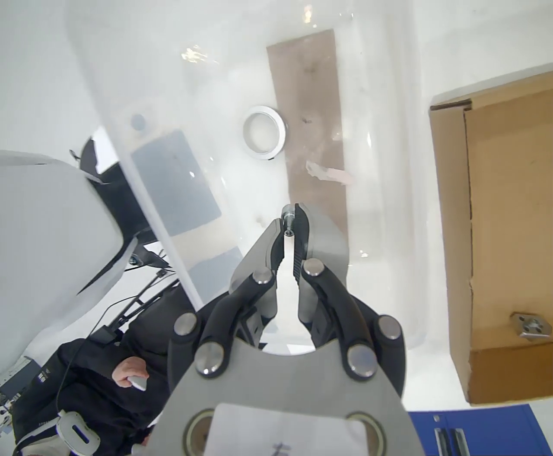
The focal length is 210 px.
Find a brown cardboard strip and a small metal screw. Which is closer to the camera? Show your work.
Brown cardboard strip: pixel (307, 85), depth ≈ 18.5 cm
Small metal screw: pixel (289, 215), depth ≈ 12.7 cm
Depths: 12.7 < 18.5
Closer to the camera: small metal screw
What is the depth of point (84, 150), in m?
0.733
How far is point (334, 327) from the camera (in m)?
0.069
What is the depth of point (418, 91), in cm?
17.0
